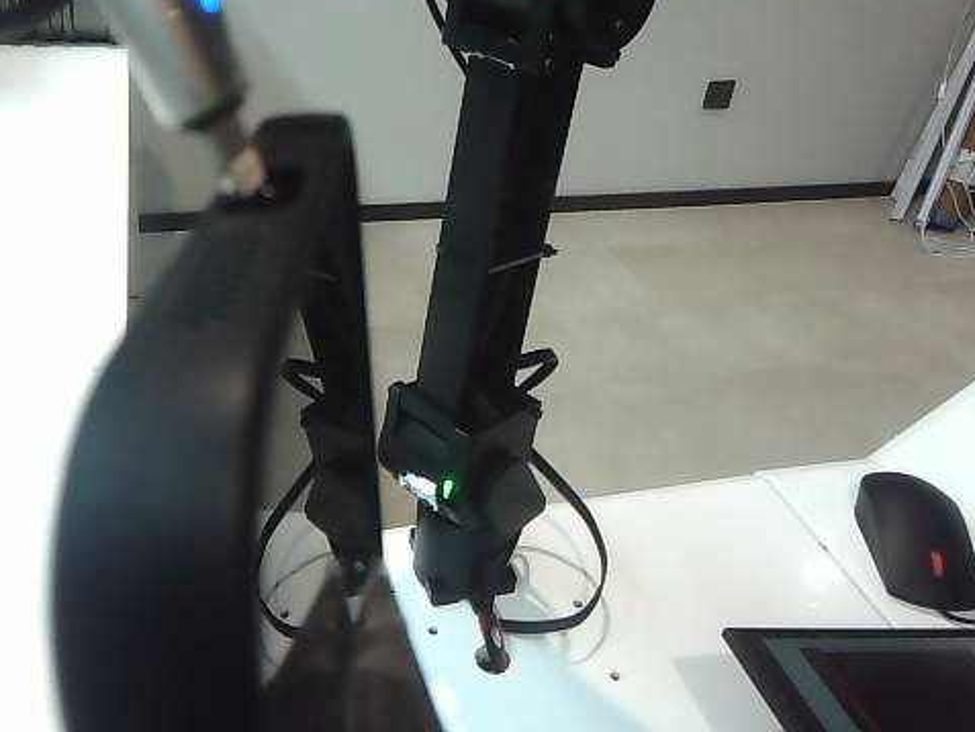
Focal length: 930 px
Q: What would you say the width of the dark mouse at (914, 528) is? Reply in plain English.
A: Somewhere near 6.3 centimetres.
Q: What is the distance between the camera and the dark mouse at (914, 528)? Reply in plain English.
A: Somewhere near 60.7 centimetres.
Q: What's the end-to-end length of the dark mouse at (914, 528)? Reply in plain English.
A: close to 9.9 centimetres
